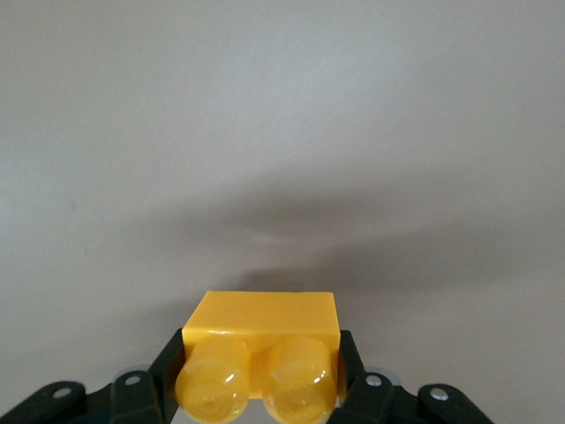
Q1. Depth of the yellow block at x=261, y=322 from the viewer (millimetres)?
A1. 134 mm or so.

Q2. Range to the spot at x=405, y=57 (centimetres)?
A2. I'd say 19.9 cm.

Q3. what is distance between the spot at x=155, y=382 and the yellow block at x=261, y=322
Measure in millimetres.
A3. About 42 mm apart.

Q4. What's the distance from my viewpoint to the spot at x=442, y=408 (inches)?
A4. Somewhere near 3.8 in.

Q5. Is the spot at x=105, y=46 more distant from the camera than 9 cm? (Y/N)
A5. Y

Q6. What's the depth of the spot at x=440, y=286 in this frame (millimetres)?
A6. I'd say 224 mm.

